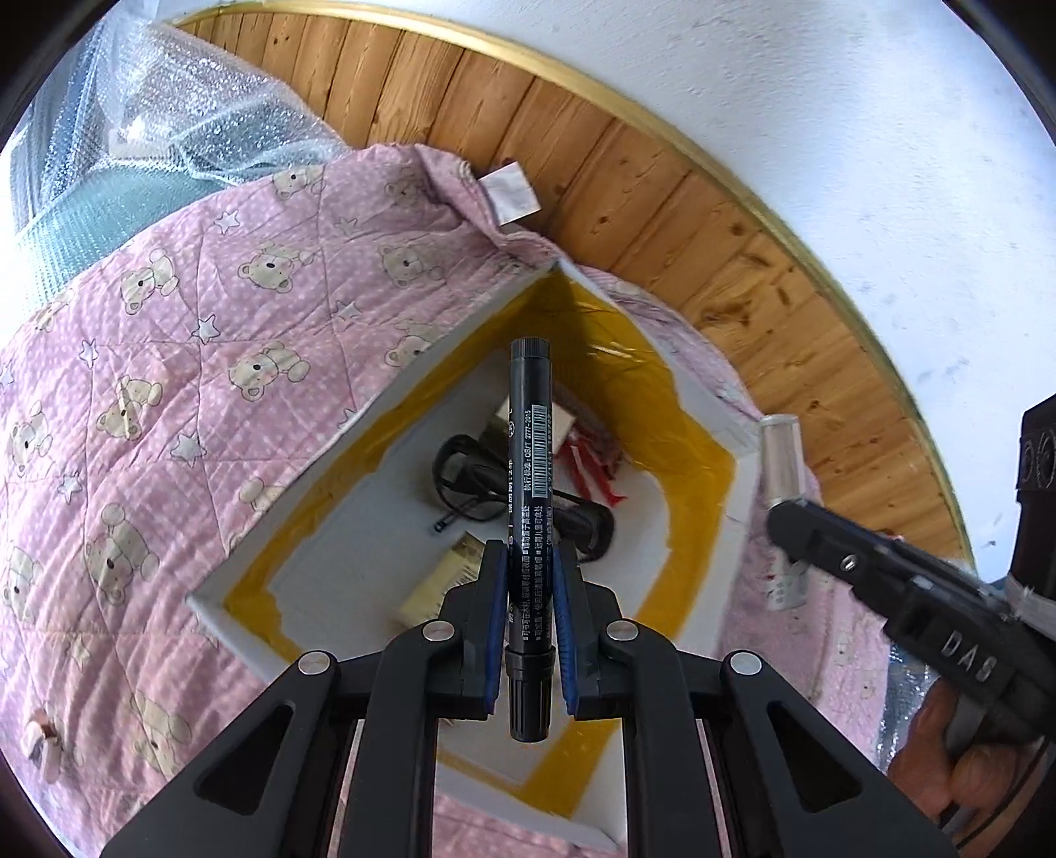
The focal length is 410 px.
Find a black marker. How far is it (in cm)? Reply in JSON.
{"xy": [528, 521], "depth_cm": 12.1}
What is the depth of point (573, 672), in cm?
7.2
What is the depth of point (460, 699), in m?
0.066
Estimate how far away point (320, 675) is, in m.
0.063
